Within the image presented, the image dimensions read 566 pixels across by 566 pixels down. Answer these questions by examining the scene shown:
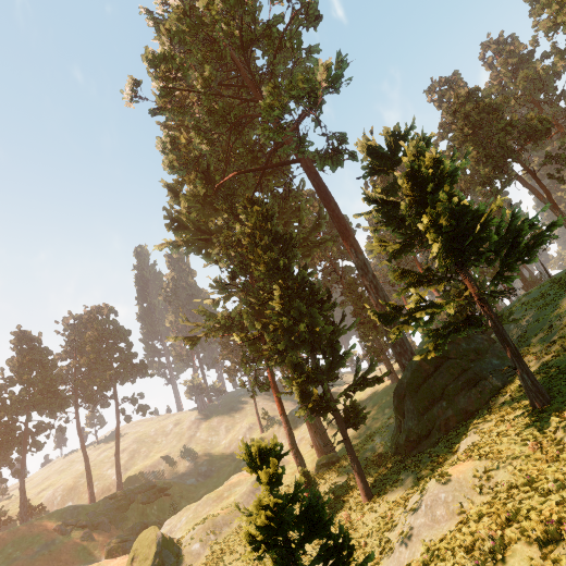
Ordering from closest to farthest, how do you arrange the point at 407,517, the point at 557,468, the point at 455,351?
the point at 557,468
the point at 407,517
the point at 455,351

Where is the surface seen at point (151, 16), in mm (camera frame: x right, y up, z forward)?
(-13711, 27940, 39716)

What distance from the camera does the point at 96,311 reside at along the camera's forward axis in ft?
232

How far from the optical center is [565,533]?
7.19 meters

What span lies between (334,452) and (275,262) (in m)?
21.6

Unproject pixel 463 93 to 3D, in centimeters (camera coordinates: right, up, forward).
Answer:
(2104, 2193, 4110)

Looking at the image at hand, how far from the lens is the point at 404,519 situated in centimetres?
1498

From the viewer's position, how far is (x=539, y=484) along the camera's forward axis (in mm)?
9504

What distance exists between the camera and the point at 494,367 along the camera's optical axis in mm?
21357

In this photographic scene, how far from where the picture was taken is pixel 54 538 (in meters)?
44.3

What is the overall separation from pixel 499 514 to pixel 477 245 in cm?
1076

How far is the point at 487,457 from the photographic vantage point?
12555 millimetres

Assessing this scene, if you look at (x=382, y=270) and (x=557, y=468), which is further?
(x=382, y=270)

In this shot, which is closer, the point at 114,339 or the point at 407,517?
the point at 407,517

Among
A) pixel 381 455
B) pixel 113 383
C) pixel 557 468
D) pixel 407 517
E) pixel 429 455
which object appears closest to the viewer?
pixel 557 468

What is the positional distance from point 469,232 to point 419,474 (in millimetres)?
13378

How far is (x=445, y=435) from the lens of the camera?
2057 centimetres

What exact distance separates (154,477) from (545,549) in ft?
234

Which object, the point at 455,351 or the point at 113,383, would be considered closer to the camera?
the point at 455,351

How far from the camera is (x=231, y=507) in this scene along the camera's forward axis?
32424 mm

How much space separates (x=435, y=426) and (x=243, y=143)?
33.8 m

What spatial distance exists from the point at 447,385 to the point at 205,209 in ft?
108

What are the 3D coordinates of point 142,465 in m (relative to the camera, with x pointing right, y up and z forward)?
(-27.76, -36.26, 68.06)
